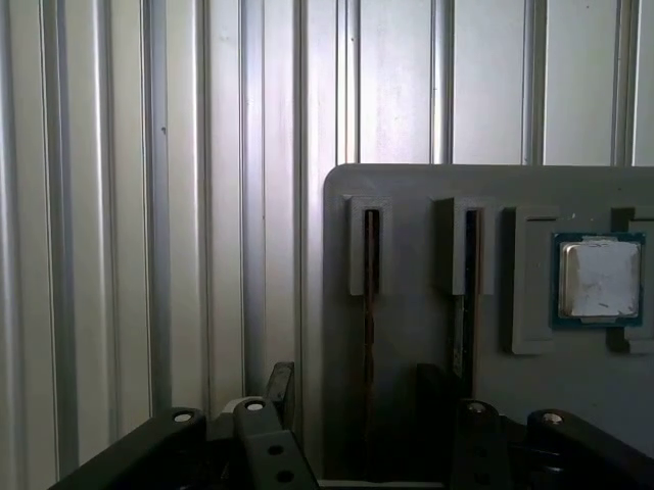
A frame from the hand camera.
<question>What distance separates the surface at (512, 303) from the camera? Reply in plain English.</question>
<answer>The surface at (512, 303) sits about 15.7 cm away.</answer>
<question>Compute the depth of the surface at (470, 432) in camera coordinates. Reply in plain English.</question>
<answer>Estimated at 9.6 cm.</answer>
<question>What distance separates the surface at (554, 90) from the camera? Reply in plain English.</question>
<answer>Its depth is about 16.8 cm.</answer>
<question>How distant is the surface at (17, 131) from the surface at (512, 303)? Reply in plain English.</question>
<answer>Roughly 21.0 cm in a straight line.</answer>
